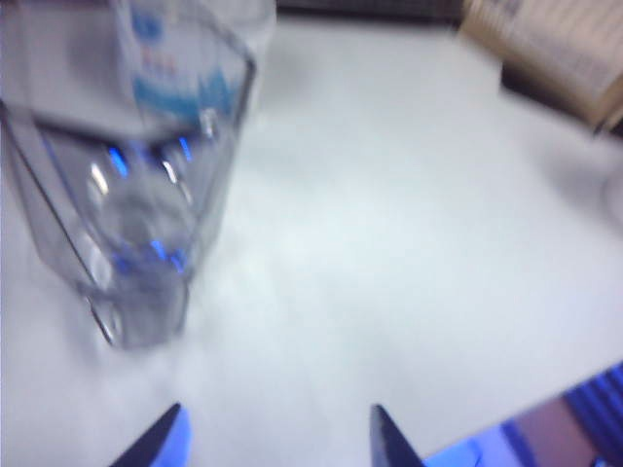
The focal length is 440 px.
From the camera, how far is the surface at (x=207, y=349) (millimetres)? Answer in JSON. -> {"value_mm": 188}
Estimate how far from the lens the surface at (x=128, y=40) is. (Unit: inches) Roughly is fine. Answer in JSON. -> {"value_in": 9}
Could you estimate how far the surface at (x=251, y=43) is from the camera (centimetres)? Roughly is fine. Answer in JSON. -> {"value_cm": 24}
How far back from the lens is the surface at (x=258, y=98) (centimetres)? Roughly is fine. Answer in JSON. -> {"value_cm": 30}
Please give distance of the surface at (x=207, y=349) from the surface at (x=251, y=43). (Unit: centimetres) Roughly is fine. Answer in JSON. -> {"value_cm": 16}
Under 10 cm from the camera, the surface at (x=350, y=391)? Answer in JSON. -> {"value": false}
